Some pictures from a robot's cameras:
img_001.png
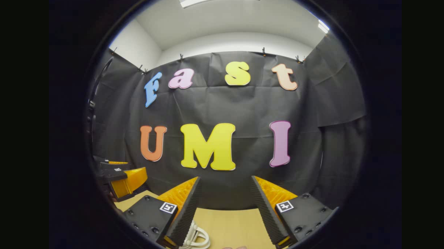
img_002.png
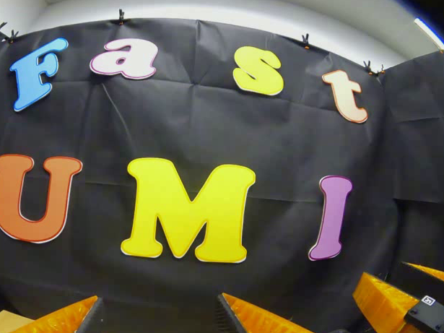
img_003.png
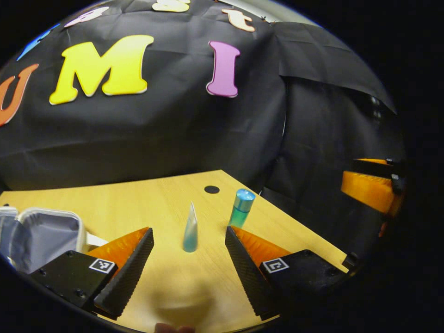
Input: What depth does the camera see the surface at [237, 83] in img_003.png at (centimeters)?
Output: 52.2 centimetres
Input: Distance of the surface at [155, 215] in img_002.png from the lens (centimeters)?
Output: 55.3 centimetres
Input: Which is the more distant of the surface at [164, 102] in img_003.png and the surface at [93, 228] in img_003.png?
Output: the surface at [164, 102] in img_003.png
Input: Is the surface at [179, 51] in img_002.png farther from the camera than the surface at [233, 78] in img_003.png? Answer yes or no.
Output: yes
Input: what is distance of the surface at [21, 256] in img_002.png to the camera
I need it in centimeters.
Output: 41.5 centimetres
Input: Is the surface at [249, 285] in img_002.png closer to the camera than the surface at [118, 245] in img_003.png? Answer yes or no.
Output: no
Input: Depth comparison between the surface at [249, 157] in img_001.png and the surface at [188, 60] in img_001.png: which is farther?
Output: the surface at [188, 60] in img_001.png
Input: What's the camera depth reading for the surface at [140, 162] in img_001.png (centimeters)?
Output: 76.4 centimetres
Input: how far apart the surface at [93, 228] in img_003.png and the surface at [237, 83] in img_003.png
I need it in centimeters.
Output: 73.6 centimetres
